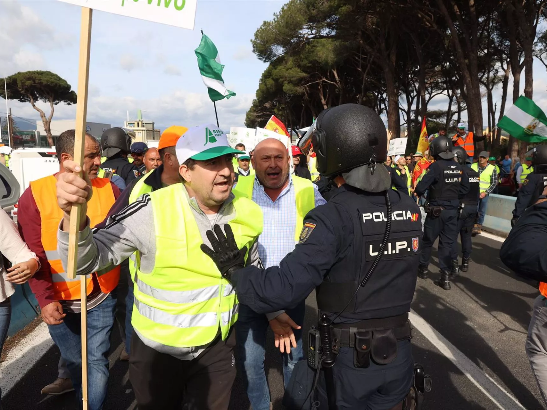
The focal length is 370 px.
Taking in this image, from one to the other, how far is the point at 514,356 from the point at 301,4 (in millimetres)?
20742

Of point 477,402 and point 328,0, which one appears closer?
point 477,402

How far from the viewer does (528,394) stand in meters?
2.80

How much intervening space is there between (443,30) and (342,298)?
60.2ft

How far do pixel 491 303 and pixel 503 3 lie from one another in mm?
12586

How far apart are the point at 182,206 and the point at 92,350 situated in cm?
125

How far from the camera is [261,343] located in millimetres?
2482

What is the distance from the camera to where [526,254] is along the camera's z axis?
1298 mm

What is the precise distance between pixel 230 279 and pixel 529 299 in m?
4.62

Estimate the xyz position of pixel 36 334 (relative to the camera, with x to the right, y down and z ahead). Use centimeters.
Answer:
(-240, 131, 384)

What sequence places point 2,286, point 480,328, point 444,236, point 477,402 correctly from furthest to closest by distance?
point 444,236 > point 480,328 > point 477,402 > point 2,286

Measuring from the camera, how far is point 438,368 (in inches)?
124

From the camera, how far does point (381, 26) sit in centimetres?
1670

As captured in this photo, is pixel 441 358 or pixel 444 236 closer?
pixel 441 358

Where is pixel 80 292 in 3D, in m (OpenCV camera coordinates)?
(-1.19, 0.54, 2.34)

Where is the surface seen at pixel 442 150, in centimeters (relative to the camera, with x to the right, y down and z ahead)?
(263, -86, 571)

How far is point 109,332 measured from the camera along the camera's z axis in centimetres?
248

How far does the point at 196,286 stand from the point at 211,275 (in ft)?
0.28

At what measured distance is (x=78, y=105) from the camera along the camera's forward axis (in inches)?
54.1

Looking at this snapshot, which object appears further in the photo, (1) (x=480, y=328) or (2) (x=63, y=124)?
(2) (x=63, y=124)

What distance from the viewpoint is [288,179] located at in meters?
2.74

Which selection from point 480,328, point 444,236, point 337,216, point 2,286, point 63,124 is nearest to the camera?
point 337,216

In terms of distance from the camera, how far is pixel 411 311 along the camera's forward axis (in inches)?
173
